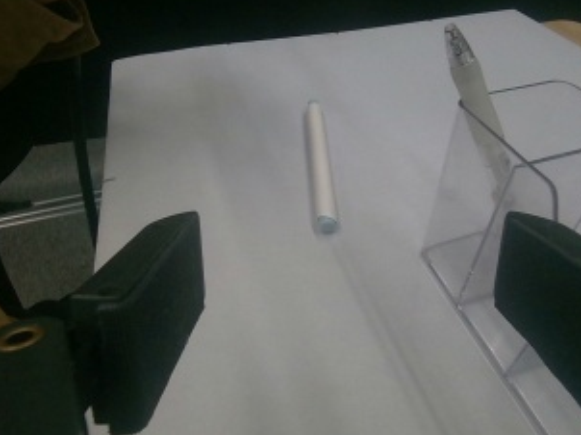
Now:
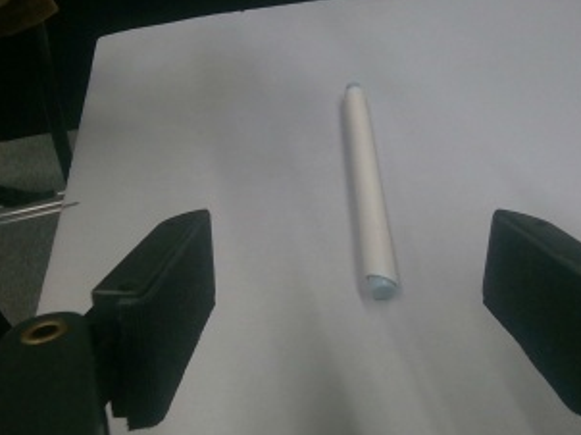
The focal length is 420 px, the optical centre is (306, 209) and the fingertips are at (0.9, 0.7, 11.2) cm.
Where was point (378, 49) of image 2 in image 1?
[332, 76]
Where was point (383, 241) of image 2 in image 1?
[329, 196]
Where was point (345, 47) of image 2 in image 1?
[308, 74]
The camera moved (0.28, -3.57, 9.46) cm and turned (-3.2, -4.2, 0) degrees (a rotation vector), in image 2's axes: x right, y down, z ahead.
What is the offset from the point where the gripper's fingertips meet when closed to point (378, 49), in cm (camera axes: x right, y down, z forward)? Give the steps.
Match in image 1: (332, 76)
Lens distortion: small
With the camera's turn undone = (332, 76) rotated by (3.2, 4.2, 0) degrees = (364, 49)
Shift in x = 364 − 378 = -14 px
Pixels from centre = 364 − 306 = 58 px
Depth = (focal length × move right − pixels from centre × move ahead) ÷ shift = (420 × 0.28 − 58 × 9.46) ÷ (-14) = (117.6 − 548.68) ÷ (-14) = -431.08 ÷ (-14) = 30.8 cm
Right of the camera = (x − centre x) × depth ÷ focal length = (378 − 306) × 30.8 ÷ 420 = 5.3 cm
Down from the camera = (y − centre y) × depth ÷ focal length = (49 − 209) × 30.8 ÷ 420 = -11.7 cm
From the fingertips = (right, down, depth) − fingertips = (5.3, -11.7, 30.8) − (0.9, 0.7, 11.2) = (4.4, -12.4, 19.6) cm
Between the fingers? no
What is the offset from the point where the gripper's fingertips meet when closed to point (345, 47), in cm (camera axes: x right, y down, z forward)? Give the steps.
Match in image 1: (308, 74)
Lens distortion: small
With the camera's turn undone = (308, 74) rotated by (3.2, 4.2, 0) degrees = (339, 47)
Shift in x = 339 − 345 = -6 px, too small to triangulate
Depth by eye ≈ 31.7 cm
Right of the camera = (x − centre x) × depth ÷ focal length = (345 − 306) × 31.7 ÷ 420 = 2.9 cm
Down from the camera = (y − centre y) × depth ÷ focal length = (47 − 209) × 31.7 ÷ 420 = -12.2 cm
From the fingertips = (right, down, depth) − fingertips = (2.9, -12.2, 31.7) − (0.9, 0.7, 11.2) = (2.0, -12.9, 20.5) cm
Between the fingers? no
